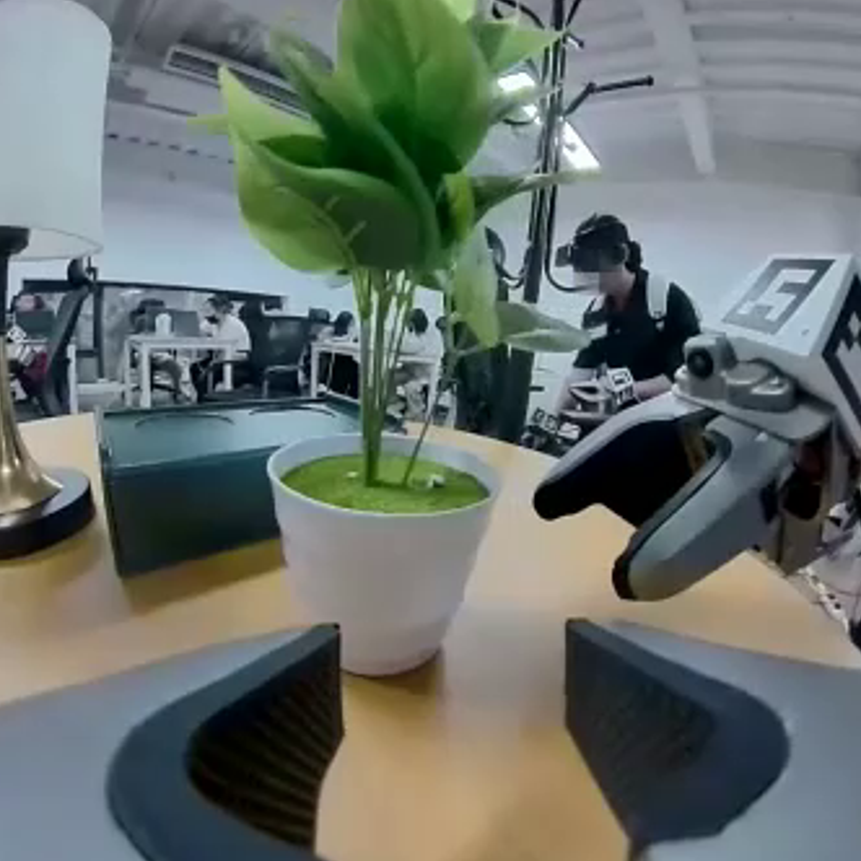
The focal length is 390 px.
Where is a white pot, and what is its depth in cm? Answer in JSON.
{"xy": [387, 577], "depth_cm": 14.6}
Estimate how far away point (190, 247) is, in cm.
417.6
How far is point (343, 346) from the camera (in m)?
3.893
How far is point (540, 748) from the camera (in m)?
0.139
